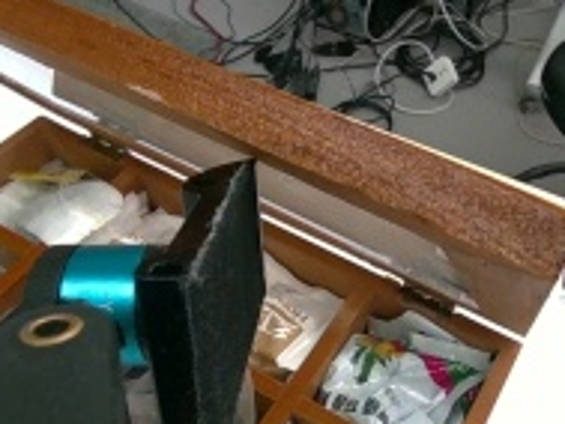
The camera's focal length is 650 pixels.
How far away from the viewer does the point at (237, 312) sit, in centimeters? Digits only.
10.3

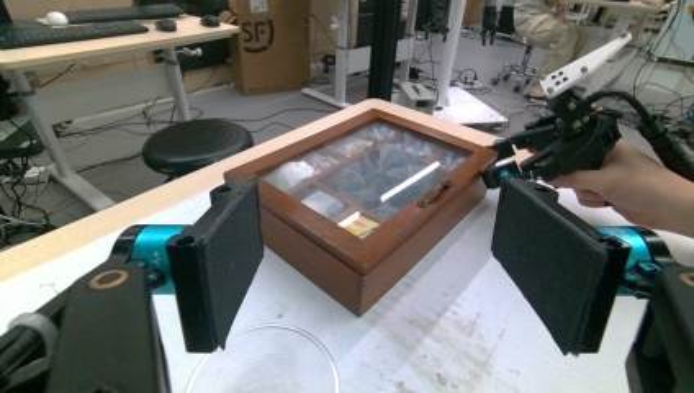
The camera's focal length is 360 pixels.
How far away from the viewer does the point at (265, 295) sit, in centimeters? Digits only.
31.9

